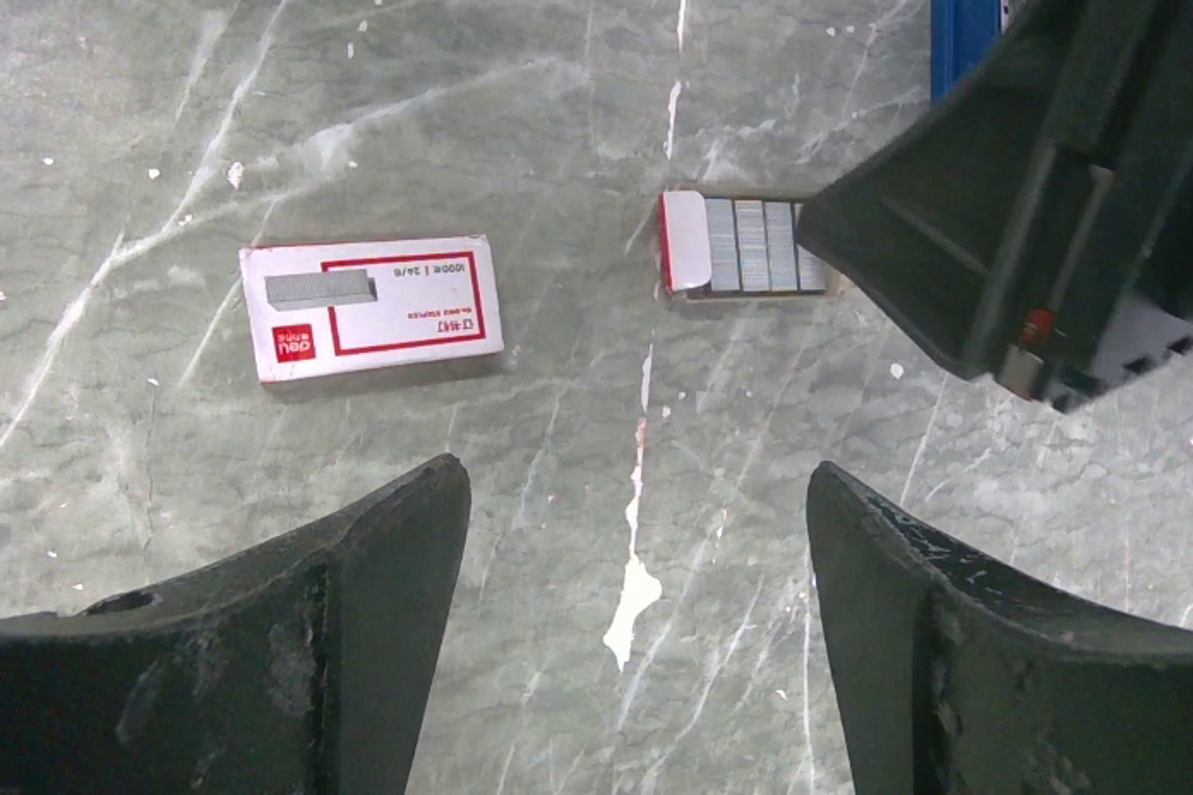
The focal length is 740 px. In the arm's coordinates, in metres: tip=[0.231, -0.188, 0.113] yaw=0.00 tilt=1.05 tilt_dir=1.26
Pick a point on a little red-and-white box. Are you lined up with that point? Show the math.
Little red-and-white box: pixel (365, 305)
Spot straight below the gripper: (495, 463)
Gap right in the image ≈ -0.043 m
Gap up in the image ≈ 0.045 m
Image right, in the arm's axes = (cos(yaw), sin(yaw)) = (cos(0.00), sin(0.00)) = (1.000, 0.000)
Image up, in the arm's axes = (-sin(yaw), cos(yaw)) = (0.000, 1.000)
Move = gap right * image right + gap up * image up = -0.043 * (1.000, 0.000) + 0.045 * (0.000, 1.000) = (-0.043, 0.045) m
Target = tip + move = (0.231, -0.188) + (-0.043, 0.045) = (0.188, -0.143) m
Distance to move = sqrt((-0.043)^2 + 0.045^2) = 0.062 m
Lined up (within 0.02 m)? 0.062 >= 0.02, so no
